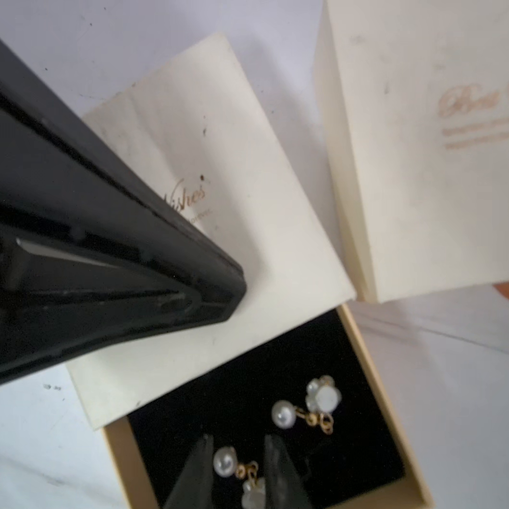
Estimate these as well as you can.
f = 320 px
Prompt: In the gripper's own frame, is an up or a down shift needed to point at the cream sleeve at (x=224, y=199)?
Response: Up

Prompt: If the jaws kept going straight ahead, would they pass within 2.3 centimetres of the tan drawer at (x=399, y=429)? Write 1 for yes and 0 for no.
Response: 0

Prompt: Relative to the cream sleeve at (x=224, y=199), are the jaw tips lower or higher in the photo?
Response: Lower

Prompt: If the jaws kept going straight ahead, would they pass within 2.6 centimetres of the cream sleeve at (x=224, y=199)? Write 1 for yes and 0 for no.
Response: 0

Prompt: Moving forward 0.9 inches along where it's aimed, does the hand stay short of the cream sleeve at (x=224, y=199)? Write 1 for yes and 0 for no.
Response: 1

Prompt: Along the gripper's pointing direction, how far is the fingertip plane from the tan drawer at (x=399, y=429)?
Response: Approx. 0.6 centimetres

